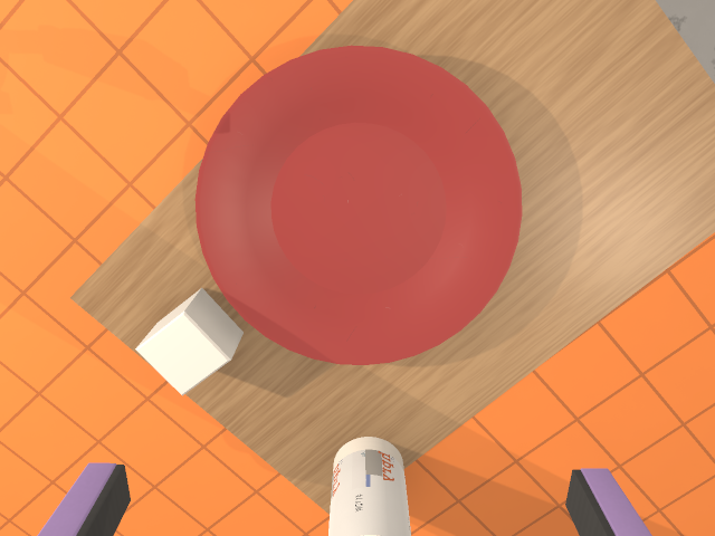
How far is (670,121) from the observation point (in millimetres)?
334

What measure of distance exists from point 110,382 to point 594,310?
1.114ft

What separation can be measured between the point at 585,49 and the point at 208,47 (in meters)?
0.22

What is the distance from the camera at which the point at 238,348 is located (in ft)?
1.26

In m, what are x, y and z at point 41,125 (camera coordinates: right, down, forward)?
(-0.191, -0.086, 0.337)

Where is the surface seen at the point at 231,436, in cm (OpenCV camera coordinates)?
(-9.2, 12.3, 40.8)

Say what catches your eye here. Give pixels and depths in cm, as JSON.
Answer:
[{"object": "plate", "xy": [359, 206], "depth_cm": 34.7}, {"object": "block", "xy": [191, 342], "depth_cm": 33.7}]

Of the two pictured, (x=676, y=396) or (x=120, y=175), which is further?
(x=676, y=396)

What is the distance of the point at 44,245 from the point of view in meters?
0.36

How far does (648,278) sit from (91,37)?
0.38 metres

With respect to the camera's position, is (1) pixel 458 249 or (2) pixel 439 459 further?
(2) pixel 439 459

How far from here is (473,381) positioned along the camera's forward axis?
39.2 cm

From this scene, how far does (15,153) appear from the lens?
343mm

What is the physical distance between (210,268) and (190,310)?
2.8cm

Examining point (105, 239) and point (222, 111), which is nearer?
point (222, 111)

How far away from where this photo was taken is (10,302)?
14.77 inches

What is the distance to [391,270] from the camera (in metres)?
0.36

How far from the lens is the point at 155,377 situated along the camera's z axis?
0.39 meters
